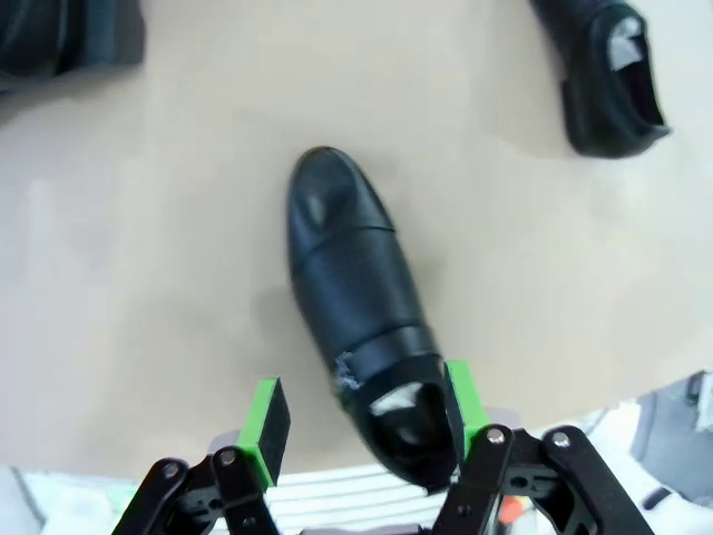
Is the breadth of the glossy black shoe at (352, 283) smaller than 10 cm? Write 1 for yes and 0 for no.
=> 1
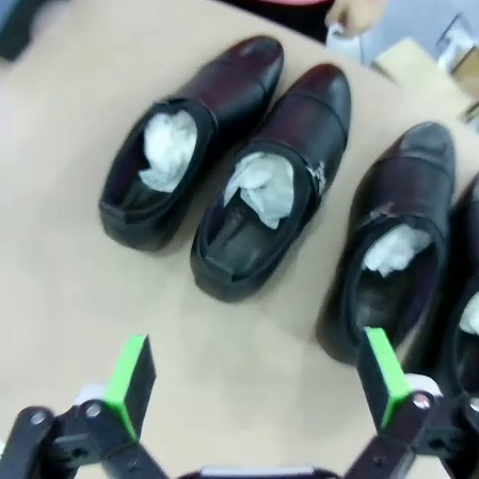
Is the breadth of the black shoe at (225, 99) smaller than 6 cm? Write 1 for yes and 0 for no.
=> 0
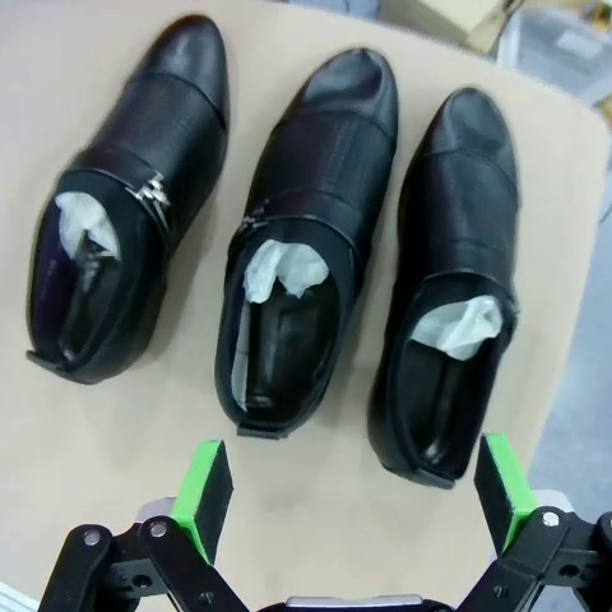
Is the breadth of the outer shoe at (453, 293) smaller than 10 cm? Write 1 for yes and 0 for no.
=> 1
